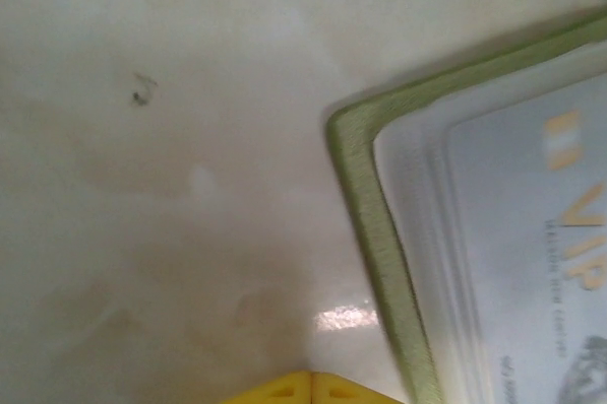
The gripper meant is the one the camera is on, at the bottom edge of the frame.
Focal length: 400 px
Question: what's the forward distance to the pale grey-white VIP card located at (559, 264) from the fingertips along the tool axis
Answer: 2.9 centimeters

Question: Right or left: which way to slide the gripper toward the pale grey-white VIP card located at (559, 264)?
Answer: right

